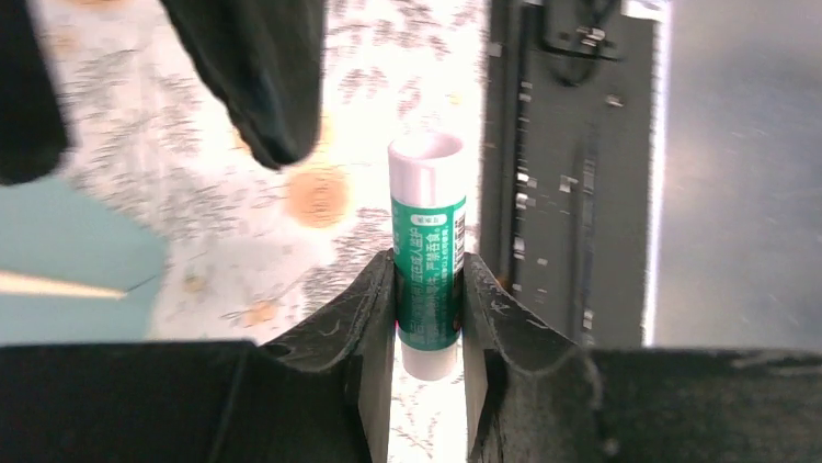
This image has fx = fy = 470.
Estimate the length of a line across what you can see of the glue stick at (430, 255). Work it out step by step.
Actual span ≈ 1.8 cm
Endpoints: (394, 258), (462, 254)
Span in pixels = sqrt((462 - 394)^2 + (258 - 254)^2) = 68 px
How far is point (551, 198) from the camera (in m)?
0.349
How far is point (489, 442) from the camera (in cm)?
8.0
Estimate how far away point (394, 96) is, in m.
0.307
